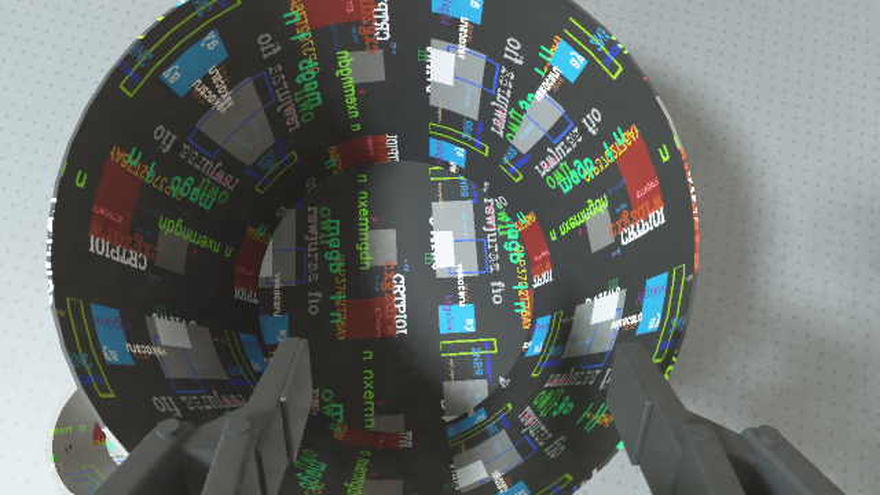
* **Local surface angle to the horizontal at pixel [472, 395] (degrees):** 0 deg
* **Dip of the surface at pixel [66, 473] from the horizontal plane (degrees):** 64 deg
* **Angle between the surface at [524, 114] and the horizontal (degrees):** 80 deg
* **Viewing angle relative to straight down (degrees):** 15 deg
